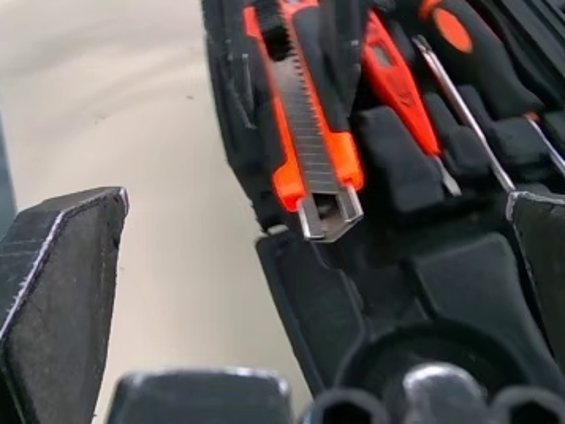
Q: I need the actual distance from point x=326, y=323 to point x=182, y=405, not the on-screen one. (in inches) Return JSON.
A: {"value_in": 6.2}
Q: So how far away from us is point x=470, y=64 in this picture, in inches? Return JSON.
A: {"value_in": 10.6}
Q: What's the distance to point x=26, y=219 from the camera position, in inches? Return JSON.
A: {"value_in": 3.0}
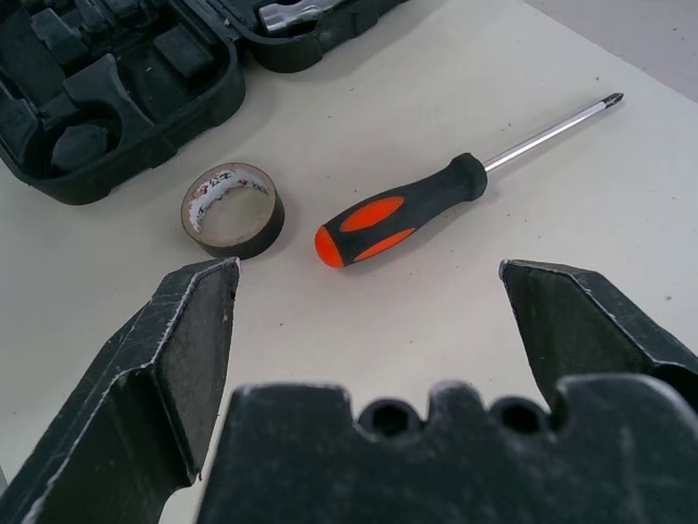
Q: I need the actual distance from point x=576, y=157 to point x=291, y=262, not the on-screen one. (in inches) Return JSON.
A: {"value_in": 6.6}
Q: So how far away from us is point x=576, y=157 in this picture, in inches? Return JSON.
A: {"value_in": 9.4}
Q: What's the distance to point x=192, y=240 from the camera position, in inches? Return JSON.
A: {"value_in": 9.4}
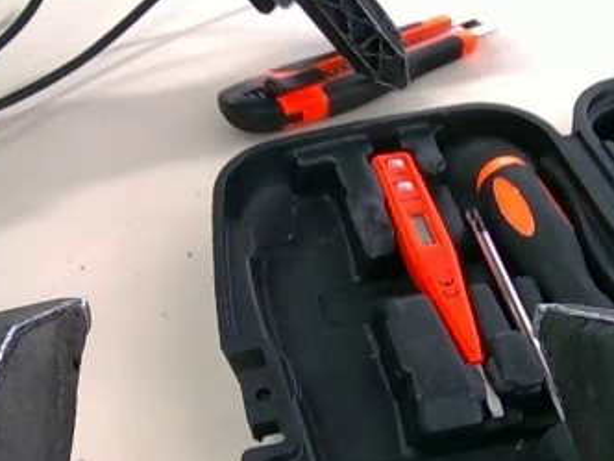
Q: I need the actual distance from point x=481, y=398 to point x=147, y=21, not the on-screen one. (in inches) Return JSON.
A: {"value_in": 12.5}
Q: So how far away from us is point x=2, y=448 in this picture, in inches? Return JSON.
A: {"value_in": 2.6}
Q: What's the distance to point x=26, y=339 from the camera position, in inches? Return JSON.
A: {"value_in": 3.0}
